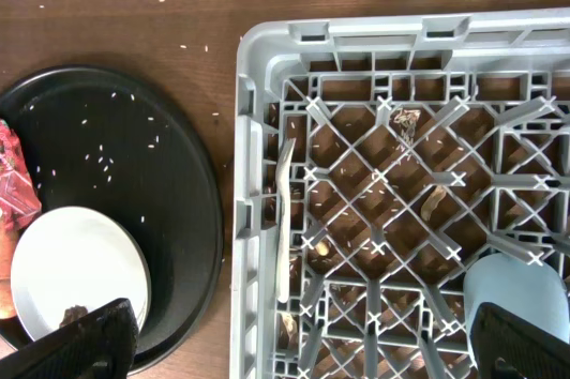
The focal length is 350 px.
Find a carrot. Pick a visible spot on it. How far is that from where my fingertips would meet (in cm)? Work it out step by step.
Where the fingertips would meet: pixel (298, 319), depth ~ 9.5 cm
Carrot: pixel (3, 311), depth ~ 41.2 cm
Forward = object depth - fingertip depth = 41.2 - 9.5 = 31.7 cm
Right of the fingertips ~ -35.3 cm
Down from the fingertips ~ 10.8 cm
Total distance = sqrt(forward**2 + right**2 + down**2) = sqrt(31.7**2 + (-35.3)**2 + 10.8**2) = 48.7 cm
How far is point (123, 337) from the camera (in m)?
0.089
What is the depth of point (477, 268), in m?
0.288
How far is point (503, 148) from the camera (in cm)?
31.2
